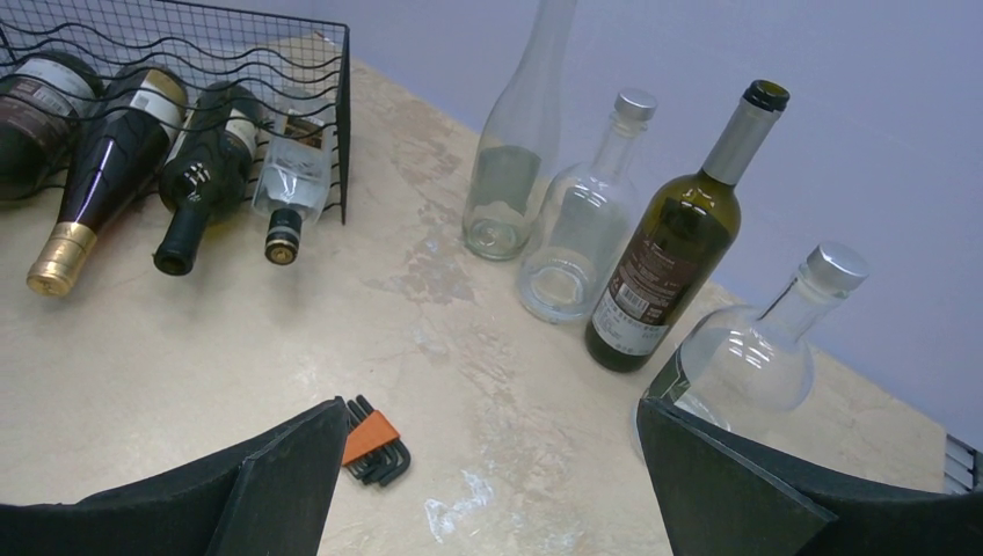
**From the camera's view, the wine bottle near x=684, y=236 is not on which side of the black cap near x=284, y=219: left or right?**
left

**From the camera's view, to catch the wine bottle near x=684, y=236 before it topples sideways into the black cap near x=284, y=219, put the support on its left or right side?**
left

